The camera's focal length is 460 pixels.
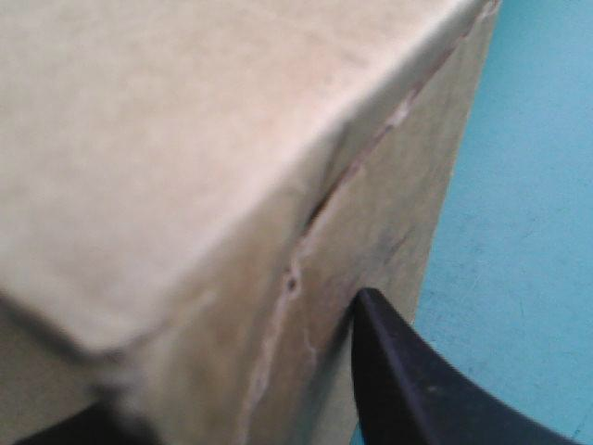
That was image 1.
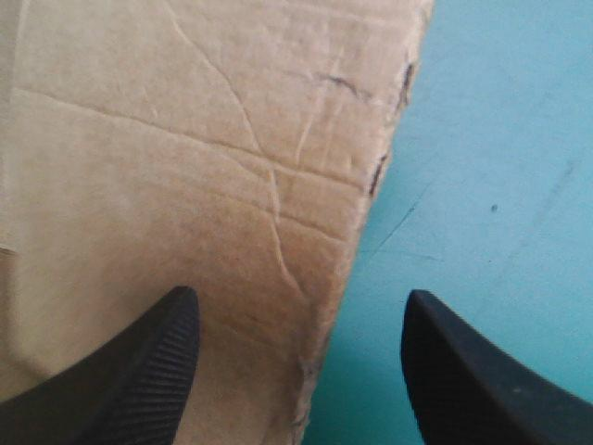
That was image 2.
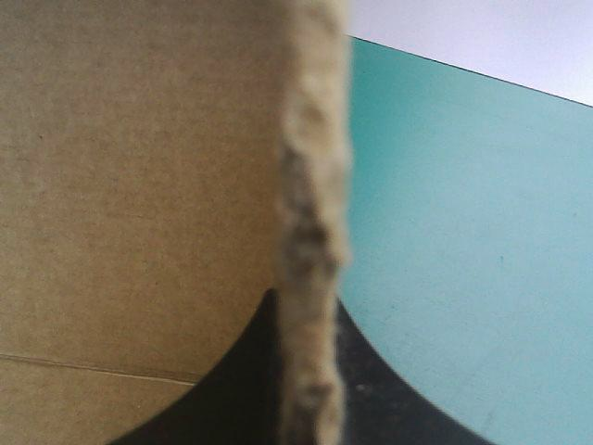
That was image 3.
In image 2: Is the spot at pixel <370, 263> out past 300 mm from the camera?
no
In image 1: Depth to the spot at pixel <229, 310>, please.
63 mm
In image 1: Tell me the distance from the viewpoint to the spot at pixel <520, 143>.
282 mm
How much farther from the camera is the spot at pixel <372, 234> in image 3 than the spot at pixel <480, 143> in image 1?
203 mm
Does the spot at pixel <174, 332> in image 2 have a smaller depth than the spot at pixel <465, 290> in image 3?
yes
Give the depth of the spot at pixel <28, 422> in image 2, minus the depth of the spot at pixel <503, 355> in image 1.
-158 mm
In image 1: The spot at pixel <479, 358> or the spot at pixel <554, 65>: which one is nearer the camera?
the spot at pixel <479, 358>
